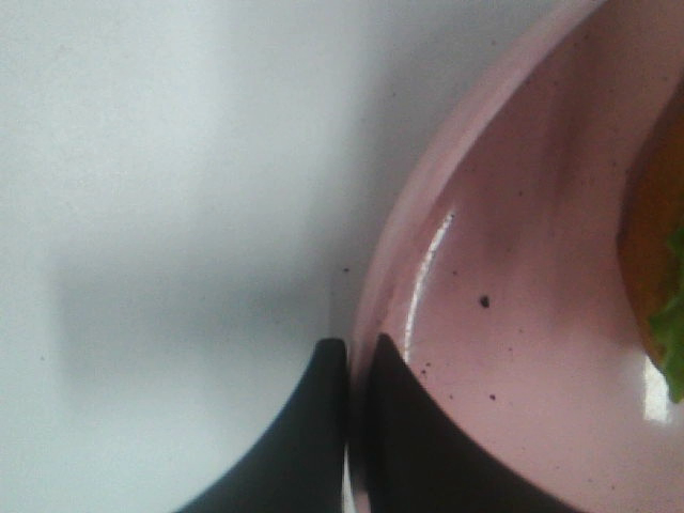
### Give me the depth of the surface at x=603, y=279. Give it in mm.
~136 mm

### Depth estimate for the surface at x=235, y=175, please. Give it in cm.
~11.1 cm

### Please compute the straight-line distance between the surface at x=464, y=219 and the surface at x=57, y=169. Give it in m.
~0.087 m

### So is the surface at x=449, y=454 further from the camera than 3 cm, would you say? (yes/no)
yes

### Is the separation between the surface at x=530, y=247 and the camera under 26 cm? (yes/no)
yes

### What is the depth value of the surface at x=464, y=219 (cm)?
~12.5 cm

